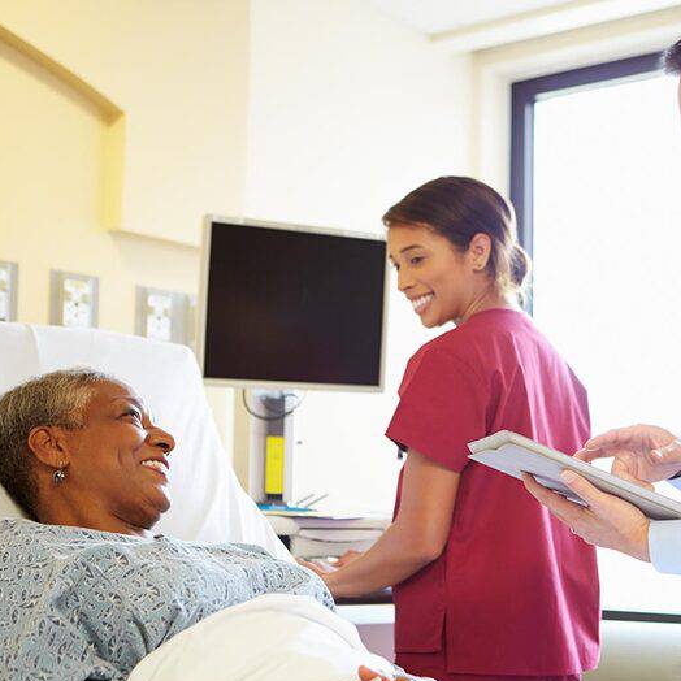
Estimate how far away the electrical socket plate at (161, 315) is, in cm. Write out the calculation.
Edges: (135, 313), (194, 313)
True size ≈ 16.4 cm
Apparent size = 194 - 135 = 59 px
Focal length ≈ 1130 px
Depth = focal length × true size / apparent size = 1130 × 16.4 / 59 = 314.1 cm
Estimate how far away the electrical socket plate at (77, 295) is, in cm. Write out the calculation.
Edges: (73, 272), (73, 327)
True size ≈ 13.8 cm
Apparent size = 327 - 272 = 55 px
Depth = focal length × true size / apparent size = 1130 × 13.8 / 55 = 283.5 cm
